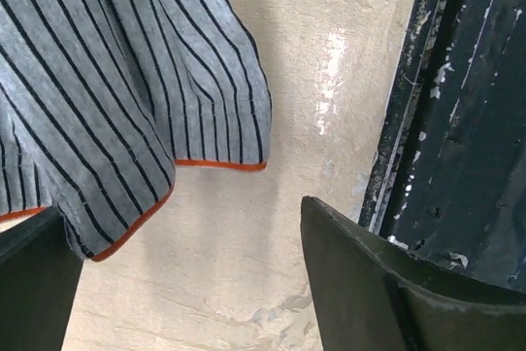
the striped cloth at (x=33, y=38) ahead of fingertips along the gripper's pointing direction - 16 millimetres
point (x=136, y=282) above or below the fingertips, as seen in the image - below
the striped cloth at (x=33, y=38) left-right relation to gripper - left
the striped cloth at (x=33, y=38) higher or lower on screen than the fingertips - higher
